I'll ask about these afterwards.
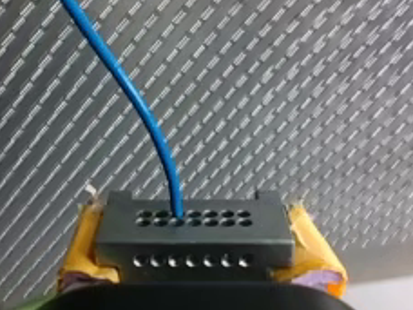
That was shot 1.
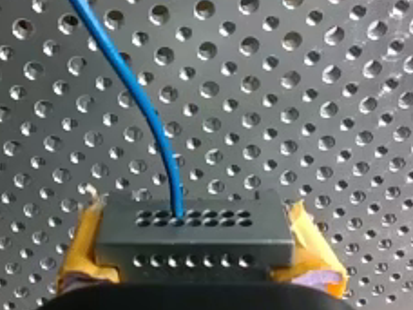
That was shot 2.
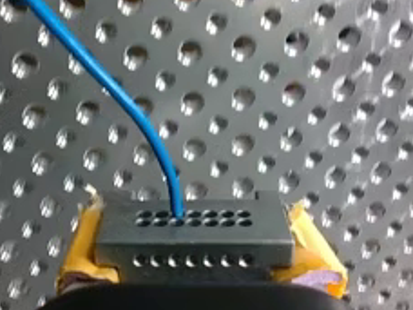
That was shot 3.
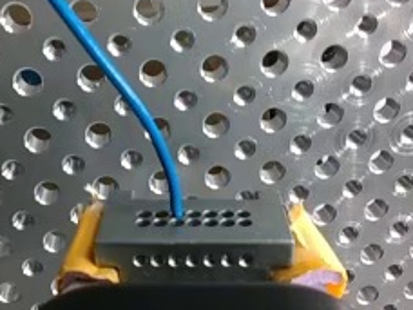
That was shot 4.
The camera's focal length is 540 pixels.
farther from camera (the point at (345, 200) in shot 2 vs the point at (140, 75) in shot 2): the point at (345, 200) in shot 2
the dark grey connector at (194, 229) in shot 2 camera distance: 12 cm
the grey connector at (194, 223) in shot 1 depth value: 13 cm
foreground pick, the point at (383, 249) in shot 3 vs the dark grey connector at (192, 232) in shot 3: the dark grey connector at (192, 232) in shot 3
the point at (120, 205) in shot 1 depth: 13 cm
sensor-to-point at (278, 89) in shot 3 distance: 21 cm
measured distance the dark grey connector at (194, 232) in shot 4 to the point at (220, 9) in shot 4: 8 cm
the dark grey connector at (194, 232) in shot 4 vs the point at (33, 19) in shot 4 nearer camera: the dark grey connector at (194, 232) in shot 4
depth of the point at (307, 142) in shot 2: 29 cm
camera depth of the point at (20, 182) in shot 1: 45 cm
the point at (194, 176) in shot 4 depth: 19 cm
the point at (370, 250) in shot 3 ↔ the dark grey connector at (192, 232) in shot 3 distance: 16 cm
